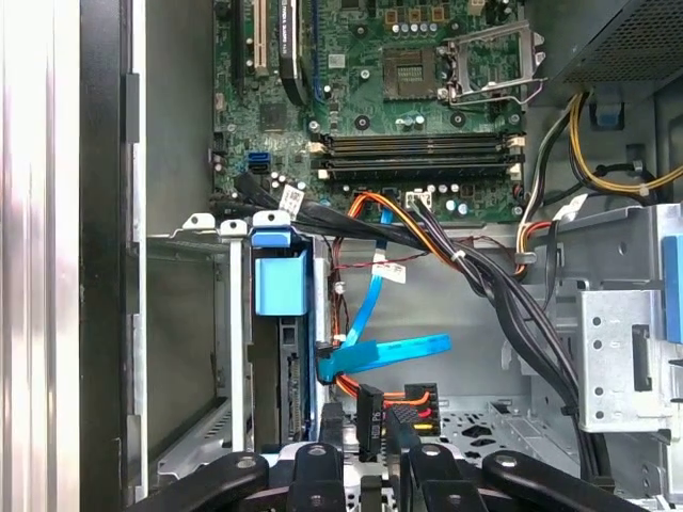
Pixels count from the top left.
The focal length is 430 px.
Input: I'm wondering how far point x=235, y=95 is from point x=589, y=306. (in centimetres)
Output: 29.3
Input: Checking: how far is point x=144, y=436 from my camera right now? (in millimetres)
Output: 184
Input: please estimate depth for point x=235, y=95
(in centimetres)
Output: 34.1
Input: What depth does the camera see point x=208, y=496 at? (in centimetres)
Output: 9.2
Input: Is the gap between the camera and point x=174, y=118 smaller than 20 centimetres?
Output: no
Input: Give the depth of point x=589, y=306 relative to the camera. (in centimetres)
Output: 18.0
